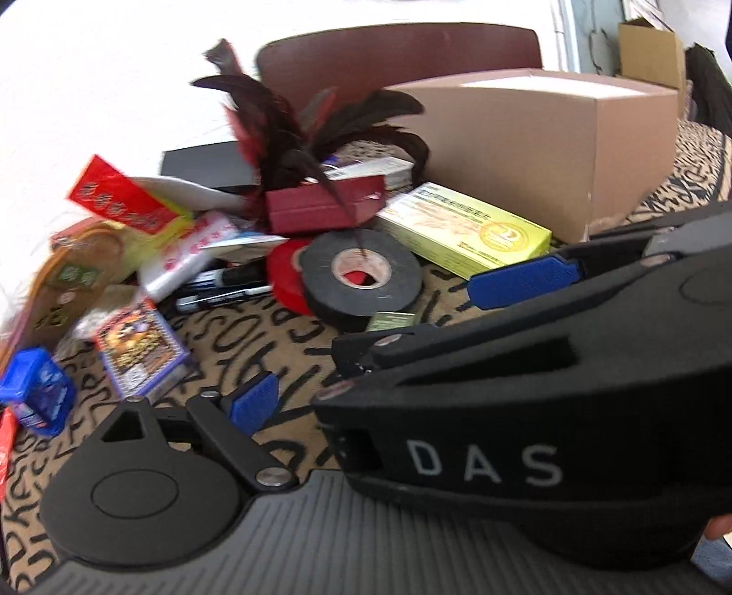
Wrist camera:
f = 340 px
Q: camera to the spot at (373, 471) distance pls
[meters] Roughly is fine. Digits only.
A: 0.06
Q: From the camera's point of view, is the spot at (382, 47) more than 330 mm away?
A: yes
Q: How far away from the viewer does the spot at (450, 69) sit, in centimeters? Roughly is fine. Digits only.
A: 58
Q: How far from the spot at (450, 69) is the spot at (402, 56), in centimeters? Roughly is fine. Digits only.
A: 12
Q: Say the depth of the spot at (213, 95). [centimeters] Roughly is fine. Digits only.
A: 52
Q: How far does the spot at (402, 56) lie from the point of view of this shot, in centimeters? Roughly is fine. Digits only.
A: 52
